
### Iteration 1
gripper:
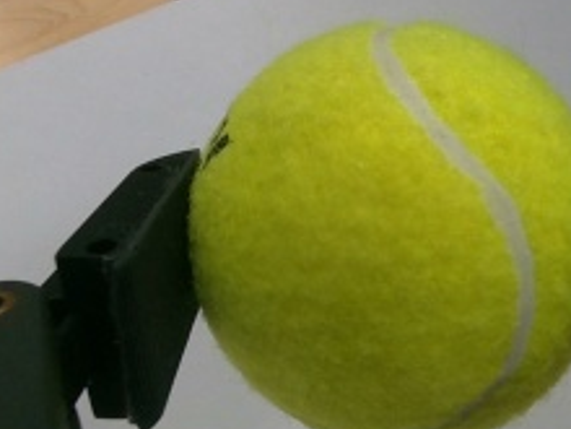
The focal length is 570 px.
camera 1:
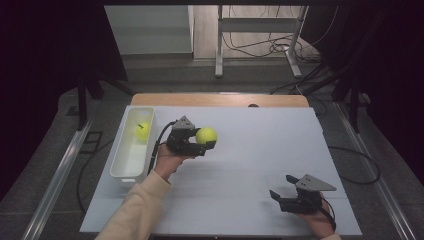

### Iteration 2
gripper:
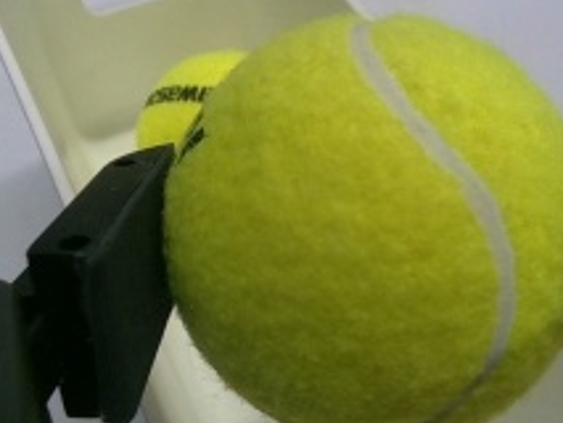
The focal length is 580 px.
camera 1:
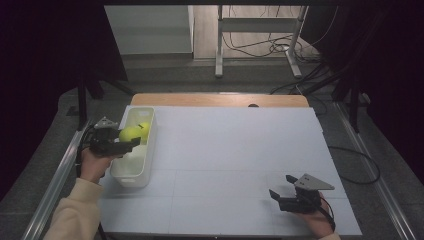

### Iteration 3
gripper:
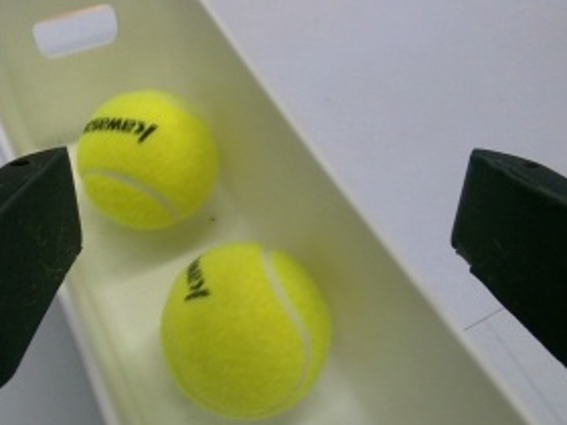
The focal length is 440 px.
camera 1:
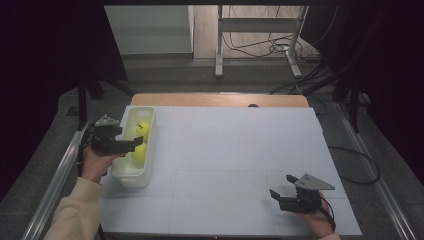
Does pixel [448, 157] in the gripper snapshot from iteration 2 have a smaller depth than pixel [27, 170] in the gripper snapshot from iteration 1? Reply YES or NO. YES
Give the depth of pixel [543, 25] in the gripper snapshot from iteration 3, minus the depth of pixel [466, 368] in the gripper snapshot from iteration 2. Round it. 30 centimeters
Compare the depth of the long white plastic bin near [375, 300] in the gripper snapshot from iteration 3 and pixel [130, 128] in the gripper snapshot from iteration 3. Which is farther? pixel [130, 128] in the gripper snapshot from iteration 3
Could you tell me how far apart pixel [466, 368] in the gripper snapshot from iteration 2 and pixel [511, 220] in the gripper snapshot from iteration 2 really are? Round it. 2 centimeters
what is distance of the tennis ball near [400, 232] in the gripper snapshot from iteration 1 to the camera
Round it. 7 centimeters
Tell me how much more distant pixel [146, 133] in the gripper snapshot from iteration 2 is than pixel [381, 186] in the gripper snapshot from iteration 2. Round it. 13 centimeters
